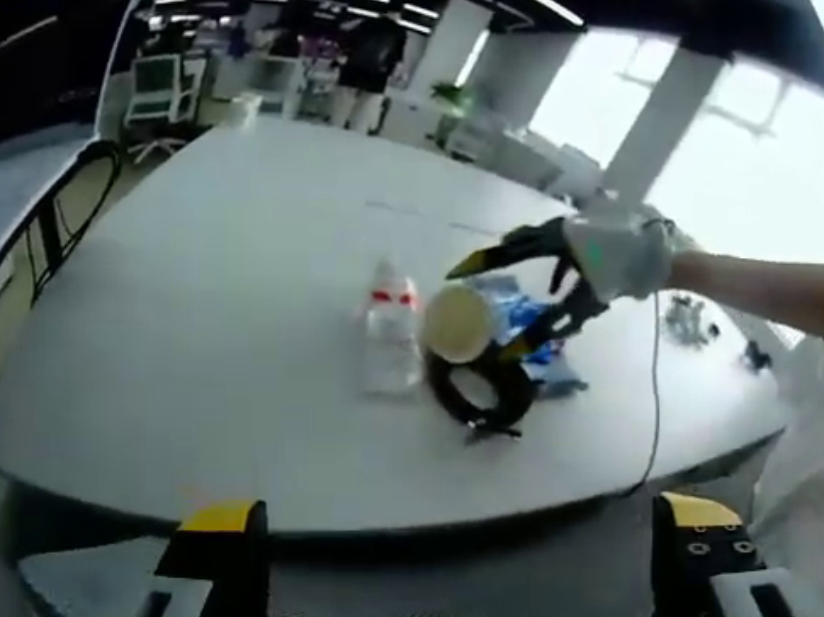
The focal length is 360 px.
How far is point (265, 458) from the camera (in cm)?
23.9
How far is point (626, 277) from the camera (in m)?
0.24
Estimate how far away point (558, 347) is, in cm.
48.0
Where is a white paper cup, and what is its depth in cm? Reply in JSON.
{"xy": [457, 322], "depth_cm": 34.4}
